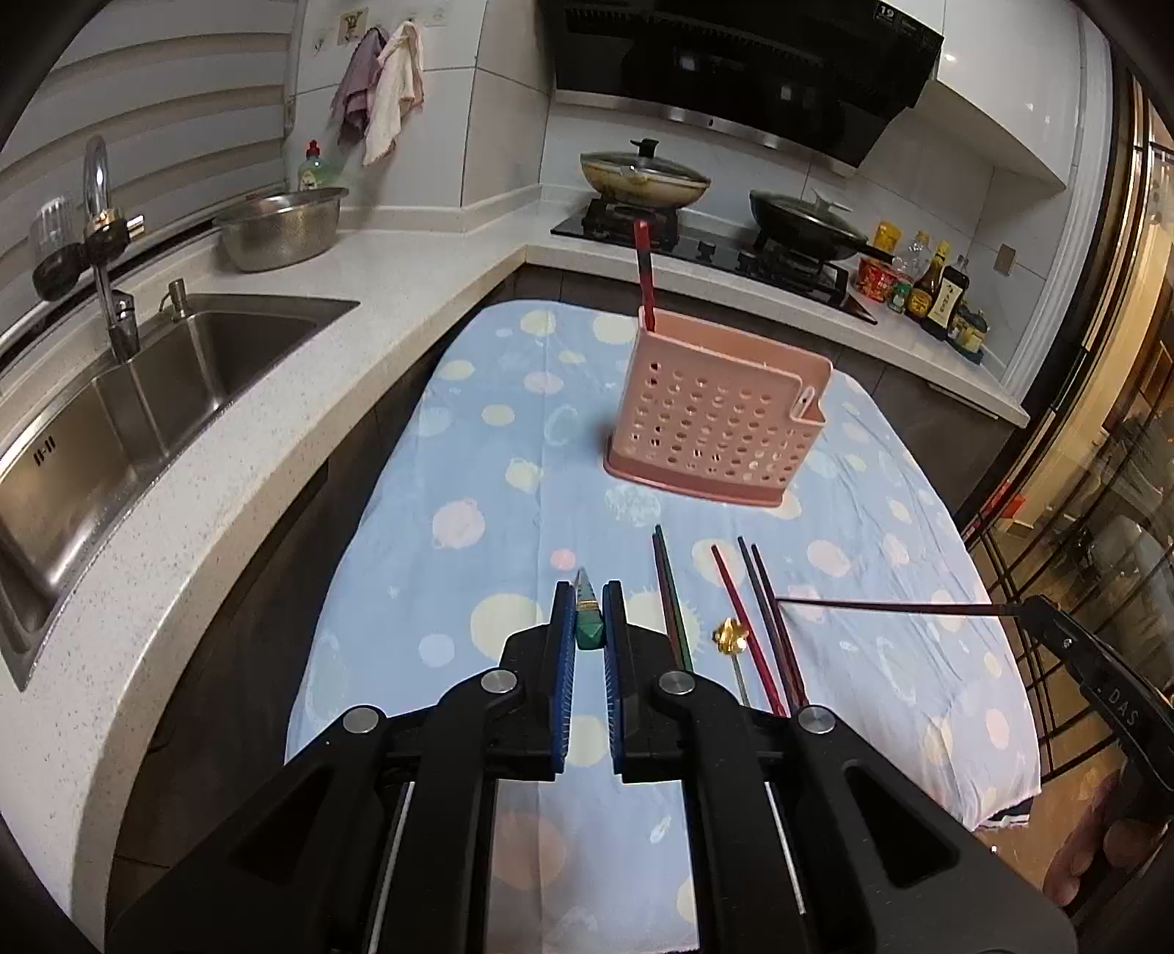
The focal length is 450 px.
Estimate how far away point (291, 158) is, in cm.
65.1
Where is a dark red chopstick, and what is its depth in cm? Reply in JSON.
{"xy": [880, 607], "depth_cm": 35.0}
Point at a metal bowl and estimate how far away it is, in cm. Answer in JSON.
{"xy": [282, 223], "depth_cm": 53.4}
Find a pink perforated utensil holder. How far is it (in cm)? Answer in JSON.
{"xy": [715, 417], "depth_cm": 36.5}
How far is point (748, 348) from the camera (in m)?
0.380
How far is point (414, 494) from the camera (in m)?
0.361
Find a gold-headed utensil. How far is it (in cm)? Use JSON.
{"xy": [730, 632], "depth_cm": 30.6}
